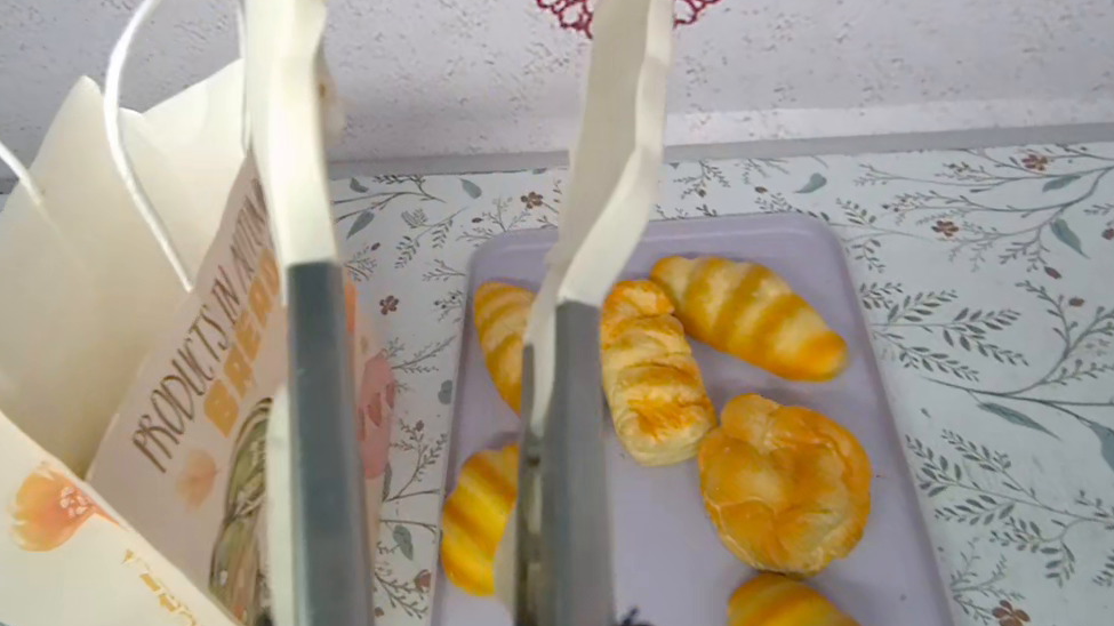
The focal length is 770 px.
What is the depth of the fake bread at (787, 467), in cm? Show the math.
Physical span ≈ 8.6 cm
Edge pixels: (761, 570), (804, 406)
Apparent span = sqrt((804 - 761)^2 + (570 - 406)^2) = 170 px
Distance from the camera = focal length * physical span / apparent span = 770 * 8.6 / 170 = 39.0 cm
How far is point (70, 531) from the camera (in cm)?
28.4
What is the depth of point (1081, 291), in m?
0.491
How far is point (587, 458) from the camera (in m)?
0.091
